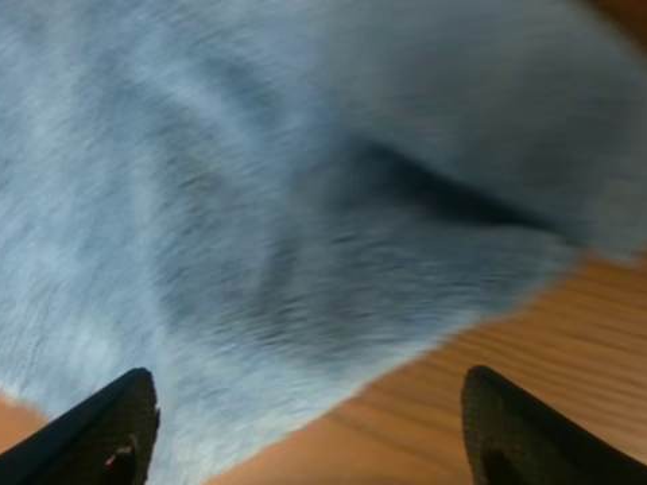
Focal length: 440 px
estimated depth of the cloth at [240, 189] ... 0.145 meters
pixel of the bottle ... can't see any bottle
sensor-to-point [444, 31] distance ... 0.124 meters
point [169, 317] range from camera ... 0.164 meters
